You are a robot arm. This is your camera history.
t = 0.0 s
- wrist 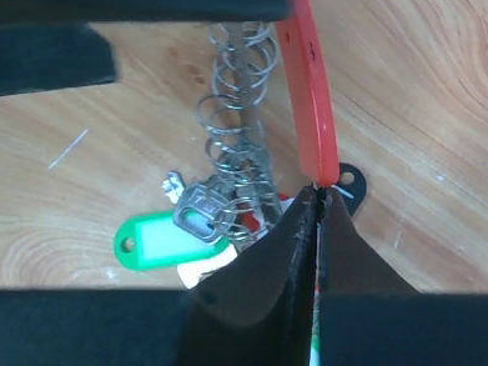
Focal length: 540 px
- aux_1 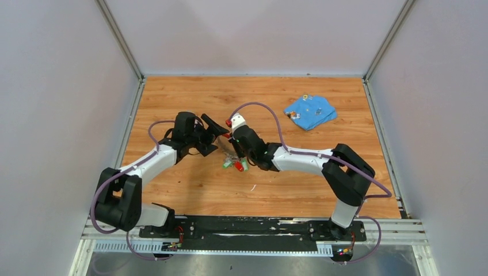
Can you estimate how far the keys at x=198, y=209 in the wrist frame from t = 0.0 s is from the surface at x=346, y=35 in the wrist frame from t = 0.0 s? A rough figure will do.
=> About 10 centimetres.
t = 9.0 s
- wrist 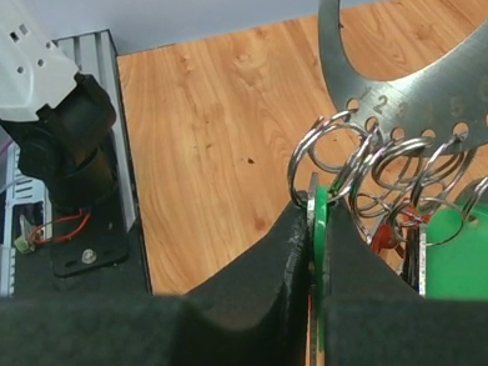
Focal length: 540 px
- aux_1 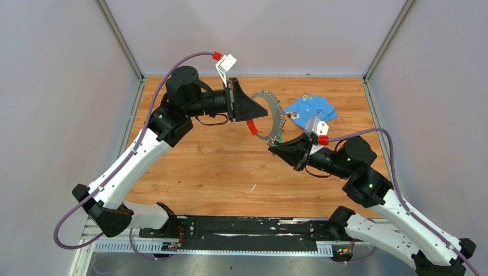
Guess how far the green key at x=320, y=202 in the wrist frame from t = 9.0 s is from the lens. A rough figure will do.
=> About 13 centimetres.
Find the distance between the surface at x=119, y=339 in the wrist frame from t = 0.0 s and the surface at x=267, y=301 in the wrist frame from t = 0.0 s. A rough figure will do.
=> About 4 centimetres.
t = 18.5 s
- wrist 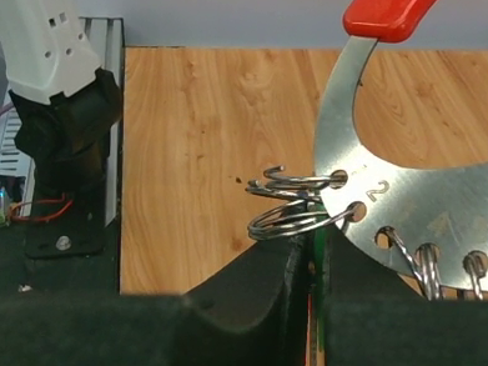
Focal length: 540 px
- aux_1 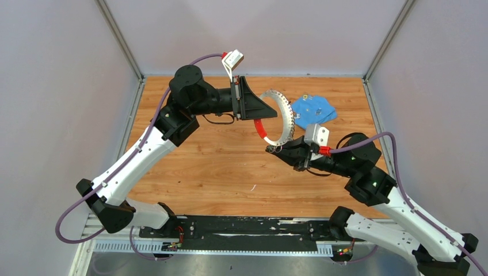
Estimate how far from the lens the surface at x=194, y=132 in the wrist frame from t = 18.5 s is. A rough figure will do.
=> About 69 centimetres.
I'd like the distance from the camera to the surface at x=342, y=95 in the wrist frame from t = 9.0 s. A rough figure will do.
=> About 13 centimetres.
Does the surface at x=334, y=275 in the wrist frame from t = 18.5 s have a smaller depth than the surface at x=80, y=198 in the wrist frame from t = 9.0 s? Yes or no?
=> Yes.
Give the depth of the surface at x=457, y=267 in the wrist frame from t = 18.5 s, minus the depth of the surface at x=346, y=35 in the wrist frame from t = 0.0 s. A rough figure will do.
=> -13 centimetres.
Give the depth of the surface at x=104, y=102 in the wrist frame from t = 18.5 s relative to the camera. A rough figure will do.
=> About 52 centimetres.
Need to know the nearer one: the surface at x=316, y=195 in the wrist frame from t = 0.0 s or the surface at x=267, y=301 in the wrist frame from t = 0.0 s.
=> The surface at x=267, y=301 in the wrist frame from t = 0.0 s.
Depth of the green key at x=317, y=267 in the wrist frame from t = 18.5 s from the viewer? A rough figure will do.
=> About 9 centimetres.
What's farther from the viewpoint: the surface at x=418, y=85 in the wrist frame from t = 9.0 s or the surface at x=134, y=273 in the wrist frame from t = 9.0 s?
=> The surface at x=134, y=273 in the wrist frame from t = 9.0 s.
